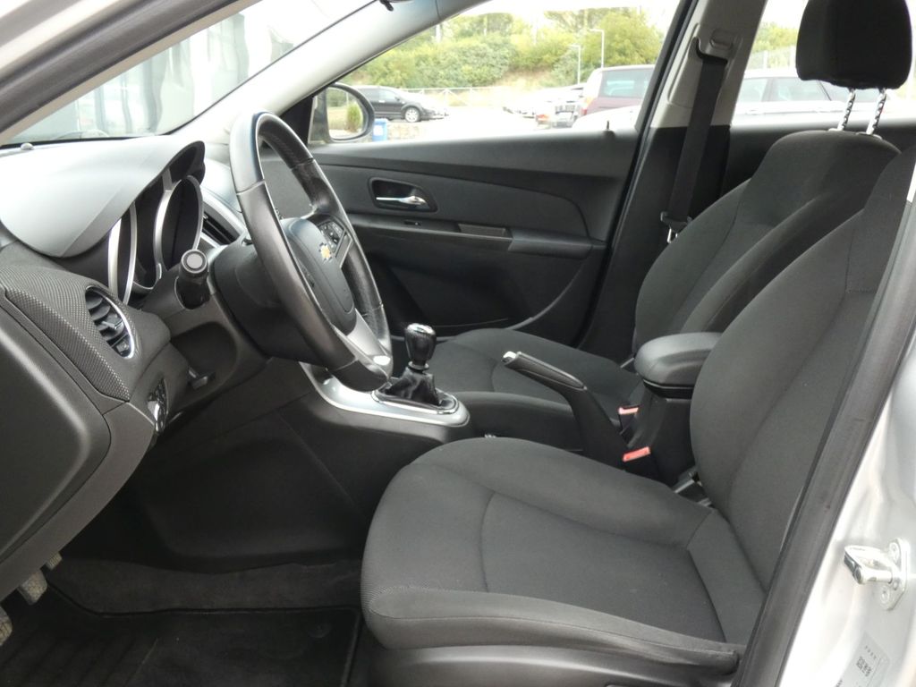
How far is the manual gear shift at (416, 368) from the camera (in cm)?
154.4
